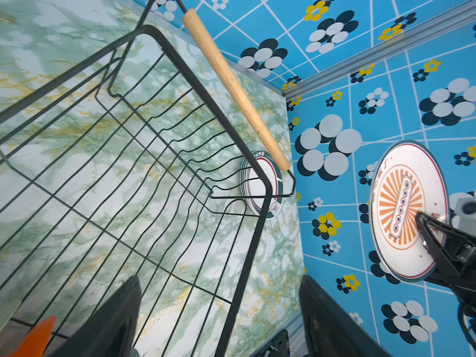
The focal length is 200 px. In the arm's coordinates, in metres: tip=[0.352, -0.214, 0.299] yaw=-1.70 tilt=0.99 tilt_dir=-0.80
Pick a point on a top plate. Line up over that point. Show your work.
Top plate: pixel (409, 190)
Where the gripper would land: (80, 245)
Error right in the image ≈ 0.322 m
Error up in the image ≈ 0.068 m
Image right, in the arm's axes = (cos(yaw), sin(yaw)) = (cos(-1.70), sin(-1.70)) = (-0.129, -0.992)
Image up, in the arm's axes = (-sin(yaw), cos(yaw)) = (0.992, -0.129)
Move = error right × image right + error up × image up = 0.322 × (-0.129, -0.992) + 0.068 × (0.992, -0.129) = (0.026, -0.328) m
Goal = tip + move = (0.352, -0.214) + (0.026, -0.328) = (0.378, -0.542) m
Length of the move = √(0.026² + (-0.328)²) = 0.329 m
Lined up to begin with (within 0.02 m)? 0.329 ≥ 0.02, so no
